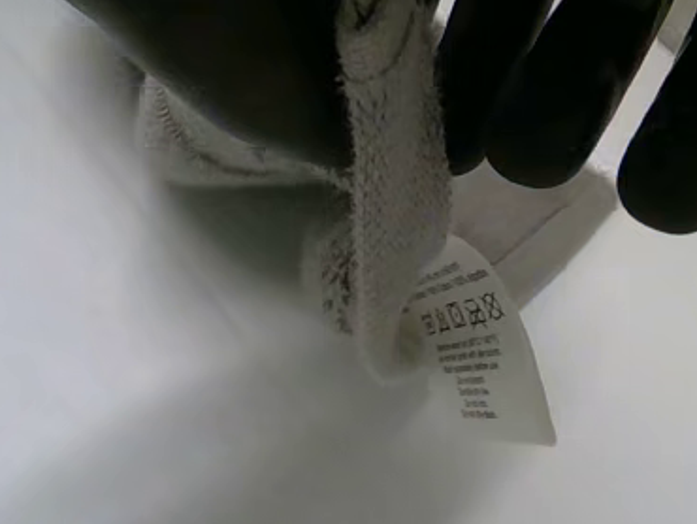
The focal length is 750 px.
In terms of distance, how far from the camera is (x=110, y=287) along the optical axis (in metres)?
0.24

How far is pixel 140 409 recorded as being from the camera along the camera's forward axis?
221mm

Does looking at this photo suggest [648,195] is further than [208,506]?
No

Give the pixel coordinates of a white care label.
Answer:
(475, 353)

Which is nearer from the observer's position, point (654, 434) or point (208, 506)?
point (208, 506)

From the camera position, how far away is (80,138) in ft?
0.90

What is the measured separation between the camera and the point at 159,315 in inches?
9.59

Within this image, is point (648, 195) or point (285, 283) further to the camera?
point (285, 283)

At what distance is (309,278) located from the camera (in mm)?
276

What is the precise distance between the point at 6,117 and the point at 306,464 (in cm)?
15.8

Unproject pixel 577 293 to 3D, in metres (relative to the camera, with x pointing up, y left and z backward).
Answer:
(-0.015, -0.109, -0.344)

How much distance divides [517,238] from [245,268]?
141mm

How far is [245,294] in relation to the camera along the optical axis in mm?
262

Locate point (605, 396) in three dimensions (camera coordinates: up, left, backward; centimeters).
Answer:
(-5.7, -10.8, -30.3)

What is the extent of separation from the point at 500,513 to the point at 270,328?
9.9cm

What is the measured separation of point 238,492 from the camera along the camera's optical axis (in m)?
0.22

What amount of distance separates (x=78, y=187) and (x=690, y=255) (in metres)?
0.33

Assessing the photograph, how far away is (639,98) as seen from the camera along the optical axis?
539 mm
